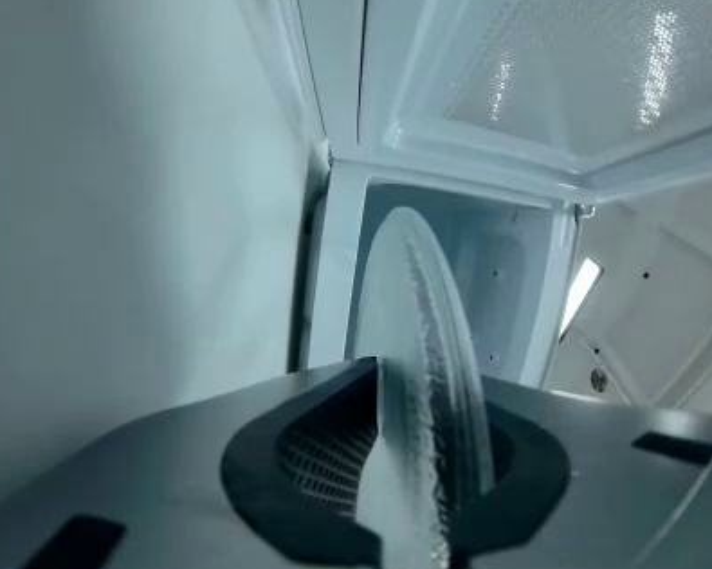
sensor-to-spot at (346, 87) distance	3.6 in
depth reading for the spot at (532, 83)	3.0 in
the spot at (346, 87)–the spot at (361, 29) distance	1.3 in
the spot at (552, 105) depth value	3.4 in
